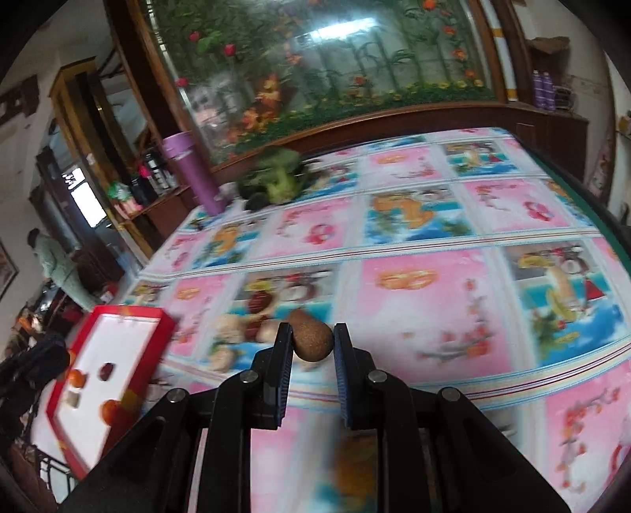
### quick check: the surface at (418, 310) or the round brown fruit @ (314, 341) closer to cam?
The round brown fruit @ (314, 341)

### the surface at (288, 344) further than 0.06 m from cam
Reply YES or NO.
YES

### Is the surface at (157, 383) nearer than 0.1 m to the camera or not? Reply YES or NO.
NO

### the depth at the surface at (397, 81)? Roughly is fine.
0.92 m

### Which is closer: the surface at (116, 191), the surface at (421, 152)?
The surface at (421, 152)

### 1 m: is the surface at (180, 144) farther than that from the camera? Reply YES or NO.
NO

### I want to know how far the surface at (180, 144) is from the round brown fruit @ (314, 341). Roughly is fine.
0.52 m

